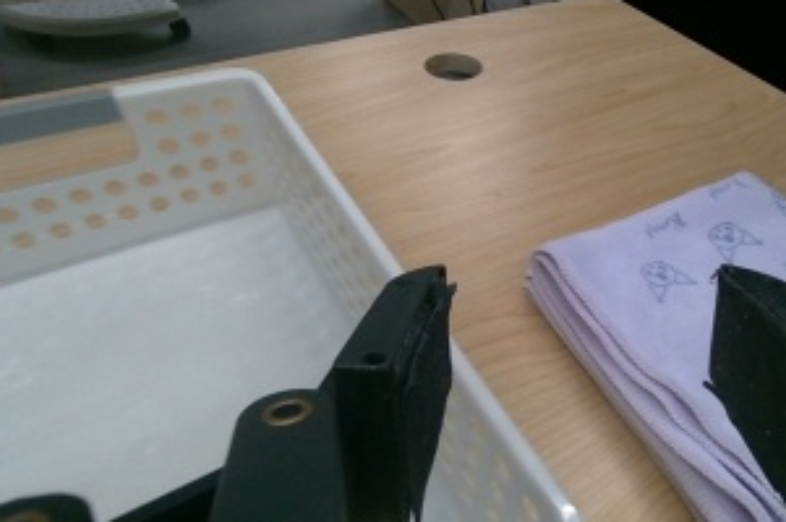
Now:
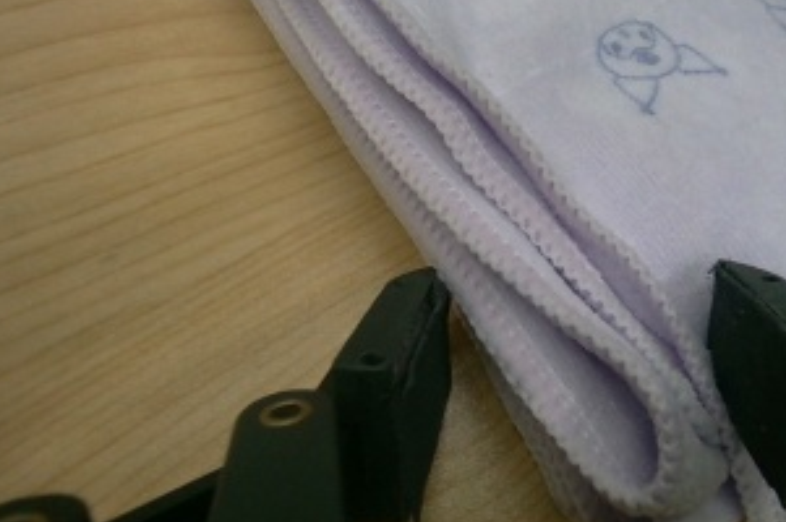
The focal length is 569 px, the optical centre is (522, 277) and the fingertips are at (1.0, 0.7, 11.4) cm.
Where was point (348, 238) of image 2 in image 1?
[614, 447]
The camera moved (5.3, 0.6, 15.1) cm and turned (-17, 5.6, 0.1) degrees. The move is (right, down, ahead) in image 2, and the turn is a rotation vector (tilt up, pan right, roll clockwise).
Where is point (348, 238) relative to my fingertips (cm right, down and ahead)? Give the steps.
Match in image 1: (614, 447)
Lens distortion: small
With the camera's turn undone = (614, 447) rotated by (17, -5.6, -0.1) degrees = (555, 272)
Parallax in x = 555 - 348 = 207 px
Pixels from centre = 555 - 522 = 33 px
Depth = (focal length * move right - pixels from centre * move ahead) / parallax = (569 * 5.3 - 33 * 15.1) / 207 = (3015.7 - 498.3) / 207 = 2517.4 / 207 = 12.2 cm
Right of the camera = (x - centre x) * depth / focal length = (348 - 522) * 12.2 / 569 = -3.7 cm
Down from the camera = (y - centre y) * depth / focal length = (238 - 277) * 12.2 / 569 = -0.8 cm
Offset = (right, down, depth) - fingertips = (-3.7, -0.8, 12.2) - (1.0, 0.7, 11.4) = (-4.7, -1.5, 0.8) cm
Would the fingertips close on that exact spot? maybe
